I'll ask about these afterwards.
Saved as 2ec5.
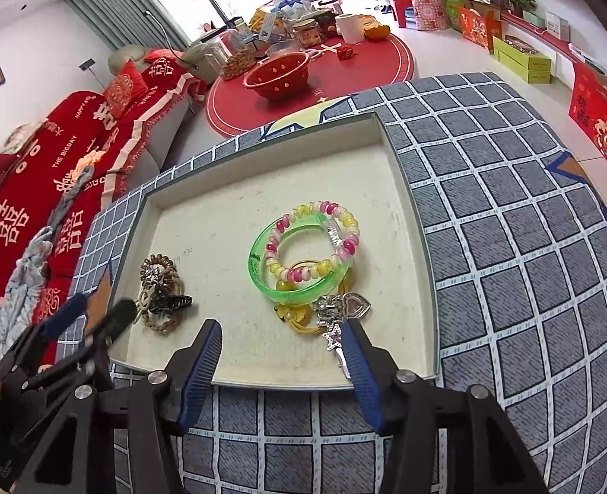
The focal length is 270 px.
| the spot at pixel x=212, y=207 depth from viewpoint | 27.6 centimeters |
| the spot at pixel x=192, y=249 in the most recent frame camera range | 25.5 centimeters |
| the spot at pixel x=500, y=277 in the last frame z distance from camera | 14.3 centimeters |
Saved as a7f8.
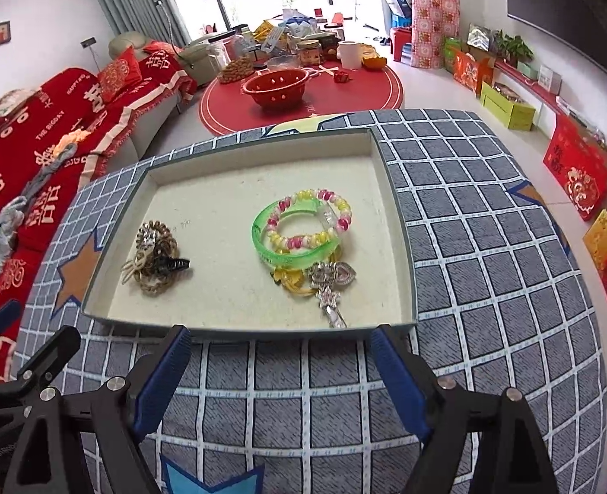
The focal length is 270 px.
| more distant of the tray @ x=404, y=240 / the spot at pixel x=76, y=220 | the spot at pixel x=76, y=220 |
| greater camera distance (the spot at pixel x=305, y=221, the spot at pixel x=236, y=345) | the spot at pixel x=305, y=221 |
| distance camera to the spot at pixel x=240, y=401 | 16.3 centimeters |
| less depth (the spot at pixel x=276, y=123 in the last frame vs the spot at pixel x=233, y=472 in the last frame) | the spot at pixel x=233, y=472 in the last frame |
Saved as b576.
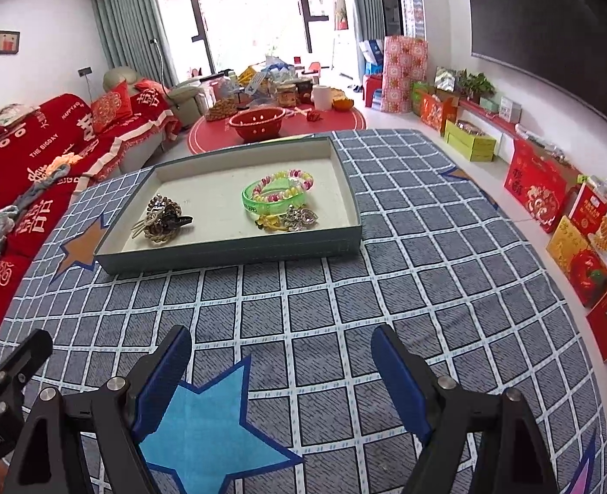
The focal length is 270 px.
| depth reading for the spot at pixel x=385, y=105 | 220.2 centimeters |
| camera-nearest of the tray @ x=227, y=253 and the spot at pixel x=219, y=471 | the spot at pixel x=219, y=471 |
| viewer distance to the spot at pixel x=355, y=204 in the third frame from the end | 21.1 centimeters |
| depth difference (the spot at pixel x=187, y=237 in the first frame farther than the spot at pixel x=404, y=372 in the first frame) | 19.2 centimeters |
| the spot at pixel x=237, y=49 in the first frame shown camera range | 92.1 centimeters |
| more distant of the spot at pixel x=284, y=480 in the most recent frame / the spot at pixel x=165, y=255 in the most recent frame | the spot at pixel x=165, y=255 in the most recent frame |
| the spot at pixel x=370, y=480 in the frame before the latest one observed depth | 11.9 centimeters |
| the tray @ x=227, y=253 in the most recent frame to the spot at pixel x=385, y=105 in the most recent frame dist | 254.1 centimeters |
